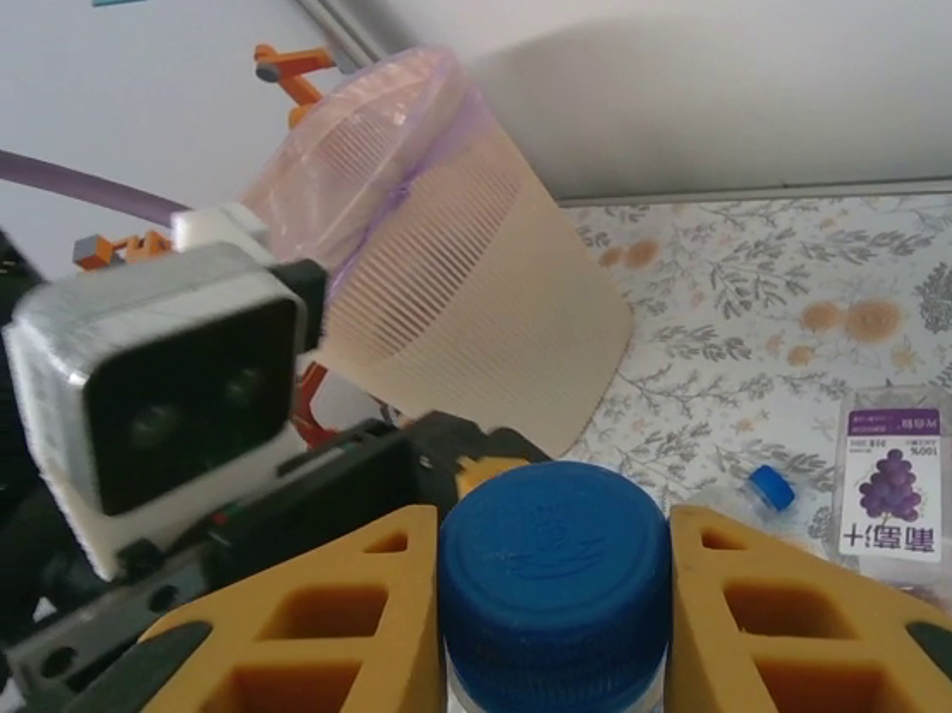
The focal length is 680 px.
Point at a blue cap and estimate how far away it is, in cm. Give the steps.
Location: (765, 476)
Endpoints: (756, 470), (789, 503)
Span in the image = sqrt((789 - 756)**2 + (503 - 470)**2) = 47 px
True span ~ 2.9 cm
Distance from the camera = focal length * true span / span in the image = 680 * 2.9 / 47 = 42.0 cm
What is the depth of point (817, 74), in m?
0.569
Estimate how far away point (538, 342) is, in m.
0.552
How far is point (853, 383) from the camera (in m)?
0.486
